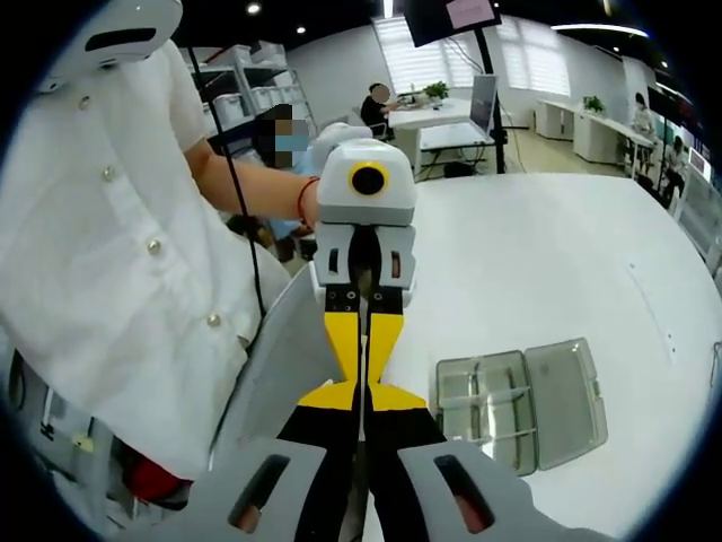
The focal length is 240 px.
- the spot at (521, 124) distance from lens: 125.2 inches
- the spot at (165, 313) depth value: 5.5 inches
- spatial distance the spot at (334, 316) to the spot at (357, 338): 0.8 inches
